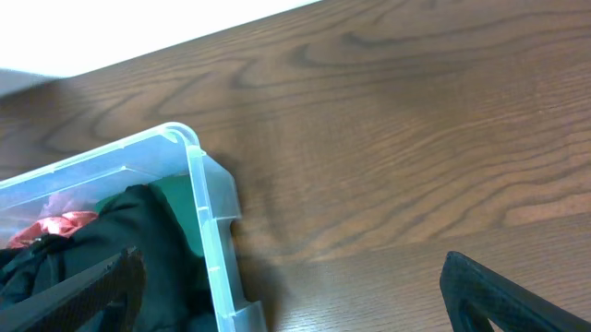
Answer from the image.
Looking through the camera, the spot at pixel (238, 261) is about 377 millimetres away.
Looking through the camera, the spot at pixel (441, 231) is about 338 millimetres away.
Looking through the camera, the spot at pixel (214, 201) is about 281 millimetres away.
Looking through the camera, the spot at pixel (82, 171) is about 310 millimetres away.
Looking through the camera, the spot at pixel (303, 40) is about 425 millimetres away.
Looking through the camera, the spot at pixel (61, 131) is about 474 millimetres away.
